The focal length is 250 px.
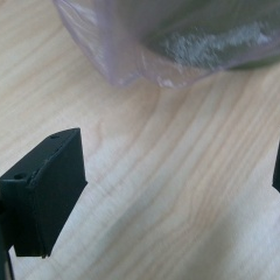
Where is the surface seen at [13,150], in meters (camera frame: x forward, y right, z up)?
(0.148, -0.071, -0.006)

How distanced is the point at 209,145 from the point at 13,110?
0.121 m

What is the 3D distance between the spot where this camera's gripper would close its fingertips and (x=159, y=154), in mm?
29

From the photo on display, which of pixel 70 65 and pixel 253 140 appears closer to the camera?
pixel 253 140

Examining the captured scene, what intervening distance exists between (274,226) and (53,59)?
6.83 inches

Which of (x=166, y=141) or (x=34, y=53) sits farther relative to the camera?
(x=34, y=53)

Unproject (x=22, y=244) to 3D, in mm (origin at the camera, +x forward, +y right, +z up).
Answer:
(70, -31, -28)

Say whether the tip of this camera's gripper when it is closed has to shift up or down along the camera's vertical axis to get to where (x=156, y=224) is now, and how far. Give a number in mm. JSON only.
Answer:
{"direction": "down", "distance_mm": 33}

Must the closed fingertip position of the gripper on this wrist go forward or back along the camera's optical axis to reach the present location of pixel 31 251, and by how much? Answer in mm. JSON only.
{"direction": "back", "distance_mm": 42}

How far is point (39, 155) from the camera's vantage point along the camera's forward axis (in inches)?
3.02

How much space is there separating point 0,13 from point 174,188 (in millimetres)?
204

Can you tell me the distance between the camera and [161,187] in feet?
0.431

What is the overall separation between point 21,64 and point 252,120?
0.160m

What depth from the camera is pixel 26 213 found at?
0.067 m

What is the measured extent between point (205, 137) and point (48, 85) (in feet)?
0.352

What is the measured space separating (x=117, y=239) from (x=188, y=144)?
63 millimetres

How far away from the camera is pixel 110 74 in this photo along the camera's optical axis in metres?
0.159

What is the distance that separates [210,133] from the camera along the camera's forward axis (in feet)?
0.477

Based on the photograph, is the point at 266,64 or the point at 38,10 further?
the point at 38,10

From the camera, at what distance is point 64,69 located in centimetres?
17.9

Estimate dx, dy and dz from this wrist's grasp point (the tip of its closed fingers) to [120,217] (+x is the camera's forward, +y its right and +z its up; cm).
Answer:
(1.2, -2.8, -3.0)

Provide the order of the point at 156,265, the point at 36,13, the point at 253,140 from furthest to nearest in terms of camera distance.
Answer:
the point at 36,13
the point at 253,140
the point at 156,265

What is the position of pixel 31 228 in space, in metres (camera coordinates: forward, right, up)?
(0.068, -0.028, -0.023)

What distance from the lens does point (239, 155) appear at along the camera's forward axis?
13.7 cm

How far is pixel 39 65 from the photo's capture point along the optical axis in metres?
0.182

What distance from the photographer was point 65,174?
8.2 centimetres

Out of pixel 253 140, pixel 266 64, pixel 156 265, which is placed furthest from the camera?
pixel 266 64
